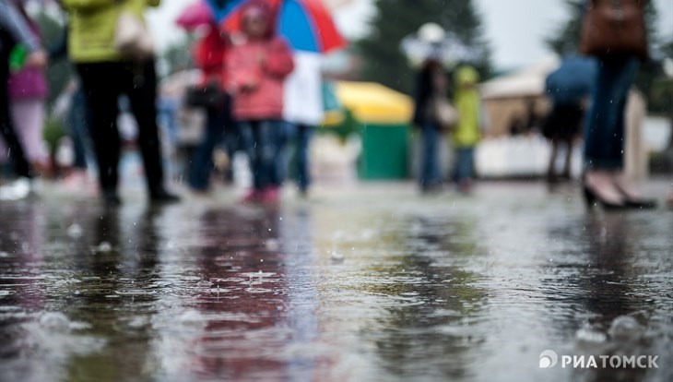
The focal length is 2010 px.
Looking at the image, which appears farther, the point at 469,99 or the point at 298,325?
the point at 469,99

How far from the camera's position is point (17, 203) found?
15146 mm

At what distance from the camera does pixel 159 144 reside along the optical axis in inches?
579

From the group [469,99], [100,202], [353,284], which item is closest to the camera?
[353,284]

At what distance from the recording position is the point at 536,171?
4402 cm

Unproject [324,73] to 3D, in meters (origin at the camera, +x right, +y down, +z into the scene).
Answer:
(-0.16, -1.55, 26.47)

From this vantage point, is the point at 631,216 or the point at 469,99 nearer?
the point at 631,216

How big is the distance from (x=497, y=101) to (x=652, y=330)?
4849 centimetres

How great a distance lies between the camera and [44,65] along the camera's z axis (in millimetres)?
15982

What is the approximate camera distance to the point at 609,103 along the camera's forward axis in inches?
471

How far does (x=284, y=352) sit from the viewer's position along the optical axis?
3275 mm

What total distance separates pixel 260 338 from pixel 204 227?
630cm

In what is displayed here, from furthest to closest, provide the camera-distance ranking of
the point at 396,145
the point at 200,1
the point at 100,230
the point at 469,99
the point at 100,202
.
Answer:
1. the point at 396,145
2. the point at 469,99
3. the point at 200,1
4. the point at 100,202
5. the point at 100,230

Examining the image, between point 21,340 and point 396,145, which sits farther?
point 396,145

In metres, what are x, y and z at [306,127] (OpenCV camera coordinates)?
(-0.30, -0.63, 20.04)

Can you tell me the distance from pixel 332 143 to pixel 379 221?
37.0m

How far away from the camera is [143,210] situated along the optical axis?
1263cm

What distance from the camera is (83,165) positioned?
22832mm

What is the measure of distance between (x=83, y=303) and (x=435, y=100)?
18.8 metres

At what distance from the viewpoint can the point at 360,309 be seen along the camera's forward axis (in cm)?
414

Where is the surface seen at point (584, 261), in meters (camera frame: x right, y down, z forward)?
(0.77, 0.22, 6.23)

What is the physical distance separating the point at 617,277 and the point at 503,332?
180cm

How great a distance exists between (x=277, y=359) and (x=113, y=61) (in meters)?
11.0
